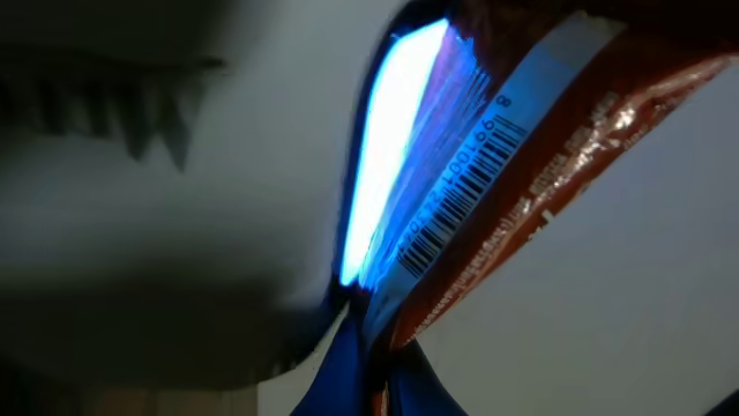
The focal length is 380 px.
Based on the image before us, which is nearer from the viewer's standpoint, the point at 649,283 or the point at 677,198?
the point at 677,198

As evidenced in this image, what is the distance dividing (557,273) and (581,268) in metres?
0.014

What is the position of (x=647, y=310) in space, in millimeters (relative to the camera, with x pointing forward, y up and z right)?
(239, -67, 181)

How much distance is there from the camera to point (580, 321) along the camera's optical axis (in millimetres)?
251

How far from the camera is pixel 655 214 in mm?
198

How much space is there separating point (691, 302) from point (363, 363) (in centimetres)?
25.9

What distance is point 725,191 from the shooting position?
18.9cm

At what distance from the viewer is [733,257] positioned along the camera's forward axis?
0.210 meters

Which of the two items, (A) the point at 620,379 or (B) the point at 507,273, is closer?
(B) the point at 507,273

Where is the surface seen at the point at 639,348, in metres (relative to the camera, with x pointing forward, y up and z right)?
(0.259, -0.099, 0.191)

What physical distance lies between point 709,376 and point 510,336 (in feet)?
0.485

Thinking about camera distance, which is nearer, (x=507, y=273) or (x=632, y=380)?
(x=507, y=273)

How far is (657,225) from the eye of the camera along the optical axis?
20.2 centimetres

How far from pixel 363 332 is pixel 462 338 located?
0.218m

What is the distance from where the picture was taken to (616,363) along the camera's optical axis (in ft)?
0.889

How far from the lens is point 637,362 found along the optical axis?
268mm

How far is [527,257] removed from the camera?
222 millimetres
